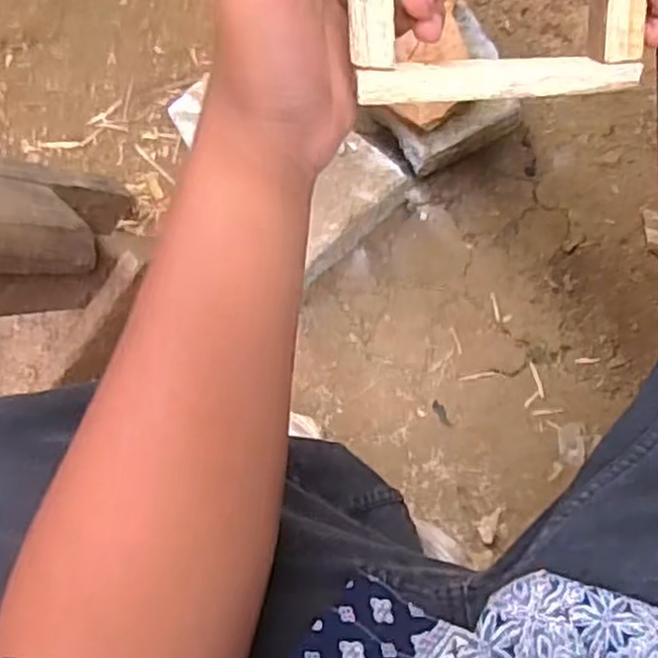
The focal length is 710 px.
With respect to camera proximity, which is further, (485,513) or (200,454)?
(485,513)

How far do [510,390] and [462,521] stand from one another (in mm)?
133

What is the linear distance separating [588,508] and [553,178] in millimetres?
382

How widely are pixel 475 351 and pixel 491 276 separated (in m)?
0.075

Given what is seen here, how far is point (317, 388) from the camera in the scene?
2.415 feet

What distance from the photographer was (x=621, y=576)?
1.117 feet

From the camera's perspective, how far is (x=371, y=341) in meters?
0.718

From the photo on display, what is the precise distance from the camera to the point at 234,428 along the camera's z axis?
28.5cm

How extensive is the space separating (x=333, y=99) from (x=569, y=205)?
41.8 centimetres

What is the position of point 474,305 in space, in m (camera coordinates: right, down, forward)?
(0.148, -0.026, 0.685)

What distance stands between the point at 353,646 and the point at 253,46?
0.870 ft

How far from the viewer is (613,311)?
649 mm

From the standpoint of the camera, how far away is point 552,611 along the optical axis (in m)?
0.297

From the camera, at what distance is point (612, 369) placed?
0.649 meters

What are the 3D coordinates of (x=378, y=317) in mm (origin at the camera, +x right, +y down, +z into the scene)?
(56, -15, 716)

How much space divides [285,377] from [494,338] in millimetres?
414

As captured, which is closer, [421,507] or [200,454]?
[200,454]

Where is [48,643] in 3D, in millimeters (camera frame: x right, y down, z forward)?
(-89, 102, 266)

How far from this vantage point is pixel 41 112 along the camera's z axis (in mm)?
841

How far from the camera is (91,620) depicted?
26.2 centimetres
